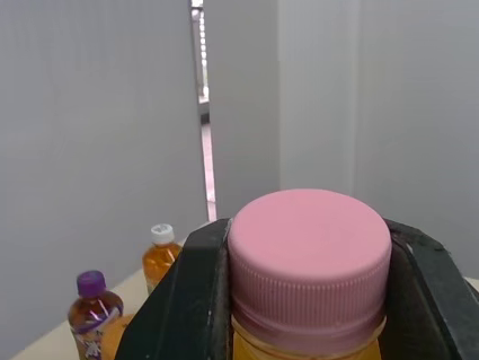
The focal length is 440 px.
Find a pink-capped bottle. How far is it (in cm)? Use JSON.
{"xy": [310, 249], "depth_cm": 7.7}
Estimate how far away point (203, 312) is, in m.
0.064
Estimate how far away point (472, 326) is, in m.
0.061
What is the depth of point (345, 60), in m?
1.010
